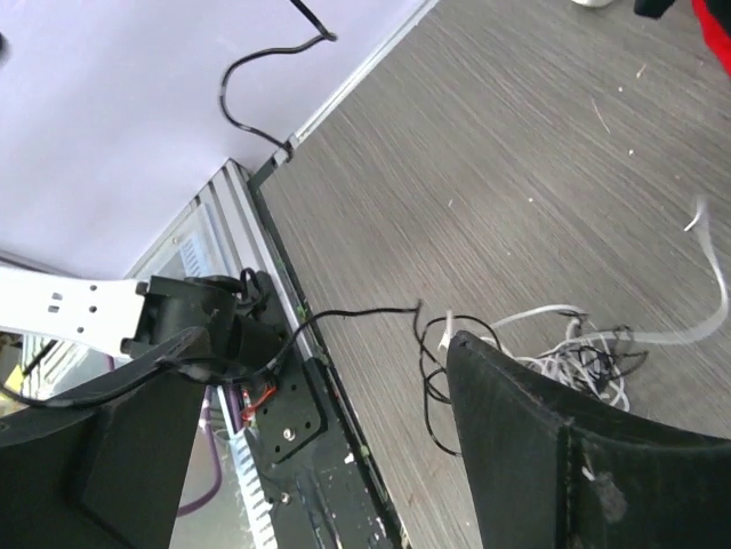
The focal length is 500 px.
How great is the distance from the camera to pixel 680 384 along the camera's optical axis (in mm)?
296

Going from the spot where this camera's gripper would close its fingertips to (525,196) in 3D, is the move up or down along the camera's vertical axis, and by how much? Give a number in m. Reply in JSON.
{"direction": "up", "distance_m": 0.081}

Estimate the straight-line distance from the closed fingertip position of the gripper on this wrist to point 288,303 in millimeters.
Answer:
364

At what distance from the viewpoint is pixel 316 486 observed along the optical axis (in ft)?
1.350

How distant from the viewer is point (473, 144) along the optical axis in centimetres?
44.4

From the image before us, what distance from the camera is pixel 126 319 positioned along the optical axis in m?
0.373

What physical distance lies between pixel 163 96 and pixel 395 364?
1.396ft

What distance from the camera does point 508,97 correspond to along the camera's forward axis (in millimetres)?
438

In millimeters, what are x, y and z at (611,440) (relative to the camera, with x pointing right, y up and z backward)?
(33, -22, -67)

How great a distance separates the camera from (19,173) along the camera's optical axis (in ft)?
1.863

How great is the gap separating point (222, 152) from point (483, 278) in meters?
0.428

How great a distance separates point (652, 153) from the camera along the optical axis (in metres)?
0.351

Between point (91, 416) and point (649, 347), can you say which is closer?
point (91, 416)

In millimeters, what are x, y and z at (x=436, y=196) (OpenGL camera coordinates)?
(63, 70, -446)

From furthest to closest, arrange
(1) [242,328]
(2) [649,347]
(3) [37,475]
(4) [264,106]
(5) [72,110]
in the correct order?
(4) [264,106] → (5) [72,110] → (1) [242,328] → (2) [649,347] → (3) [37,475]

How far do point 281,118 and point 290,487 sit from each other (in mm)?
464

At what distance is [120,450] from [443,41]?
20.30 inches

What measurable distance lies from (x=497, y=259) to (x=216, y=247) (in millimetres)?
369

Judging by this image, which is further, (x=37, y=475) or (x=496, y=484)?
(x=496, y=484)

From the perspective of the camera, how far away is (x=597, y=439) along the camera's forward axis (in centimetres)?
6.9

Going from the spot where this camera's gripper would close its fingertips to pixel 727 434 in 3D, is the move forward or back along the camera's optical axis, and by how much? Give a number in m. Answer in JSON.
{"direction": "forward", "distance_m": 0.127}

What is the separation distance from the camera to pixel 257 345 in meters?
0.444

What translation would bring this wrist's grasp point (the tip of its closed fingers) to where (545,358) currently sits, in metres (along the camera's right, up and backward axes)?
(0.135, -0.038, -0.196)

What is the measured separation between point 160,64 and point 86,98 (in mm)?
93

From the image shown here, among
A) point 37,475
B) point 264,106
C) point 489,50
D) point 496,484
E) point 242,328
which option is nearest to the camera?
point 37,475

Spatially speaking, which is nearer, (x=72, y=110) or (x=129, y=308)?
(x=129, y=308)

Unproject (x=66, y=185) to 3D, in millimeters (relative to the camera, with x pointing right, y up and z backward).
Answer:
(-381, 113, -604)
